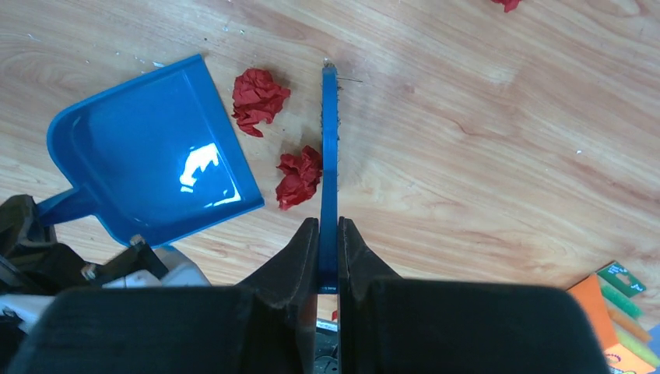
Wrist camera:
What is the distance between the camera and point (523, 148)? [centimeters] roughly 26.9cm
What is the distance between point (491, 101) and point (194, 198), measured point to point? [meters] roughly 0.247m
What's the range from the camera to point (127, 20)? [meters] roughly 0.215m
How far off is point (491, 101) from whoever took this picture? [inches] roughly 9.8in
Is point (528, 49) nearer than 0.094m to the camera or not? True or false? false
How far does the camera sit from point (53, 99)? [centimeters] roughly 24.0cm
